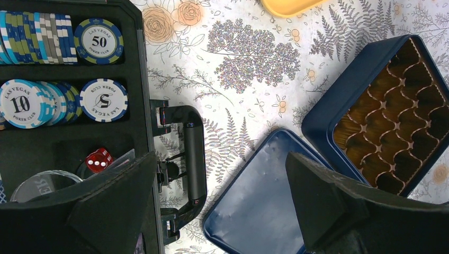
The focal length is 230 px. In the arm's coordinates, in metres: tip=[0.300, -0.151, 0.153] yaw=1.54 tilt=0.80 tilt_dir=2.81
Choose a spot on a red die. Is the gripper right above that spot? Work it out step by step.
Red die: at (98, 158)
Going straight down, the gripper lands at: (193, 133)
Gap right in the image ≈ -0.094 m
Gap up in the image ≈ -0.017 m
Image right, in the arm's axes = (cos(yaw), sin(yaw)) = (cos(1.54), sin(1.54)) = (0.031, 1.000)
Image up, in the arm's axes = (-sin(yaw), cos(yaw)) = (-1.000, 0.031)
Move = gap right * image right + gap up * image up = -0.094 * (0.031, 1.000) + (-0.017) * (-1.000, 0.031) = (0.014, -0.095) m
Target = tip + move = (0.300, -0.151) + (0.014, -0.095) = (0.314, -0.246) m
Distance to move = sqrt(0.014^2 + (-0.095)^2) = 0.096 m
Lined up (within 0.02 m)? 0.096 >= 0.02, so no
